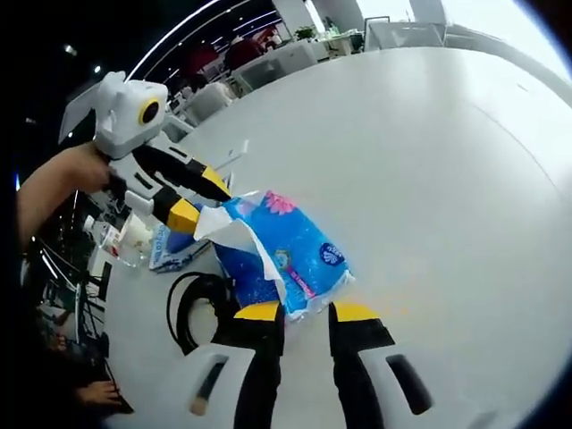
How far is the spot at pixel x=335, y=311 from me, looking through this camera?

9.2 cm.

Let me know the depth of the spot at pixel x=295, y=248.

16.2 cm.

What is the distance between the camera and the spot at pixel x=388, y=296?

13.3 cm.

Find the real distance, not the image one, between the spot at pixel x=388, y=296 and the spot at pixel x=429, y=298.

3.6 cm.

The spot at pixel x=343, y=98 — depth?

33.8 cm.

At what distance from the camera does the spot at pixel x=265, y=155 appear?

31.8 cm.

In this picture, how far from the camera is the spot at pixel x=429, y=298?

11.6 cm.

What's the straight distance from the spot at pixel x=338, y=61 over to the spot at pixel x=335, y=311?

86.4 cm.

